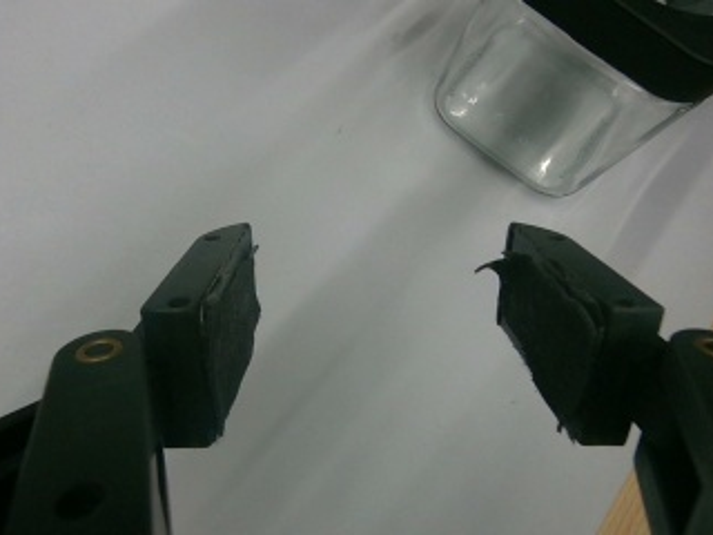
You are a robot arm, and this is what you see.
In this image, the depth of the point at 268,217 is roughly 17.5cm.
The distance between the camera and the point at 56,342 comes out to 14.9cm.
The distance between the lens and the point at 433,339 is 17.4cm.
In camera coordinates, the point at 38,128 has a depth of 16.8cm.
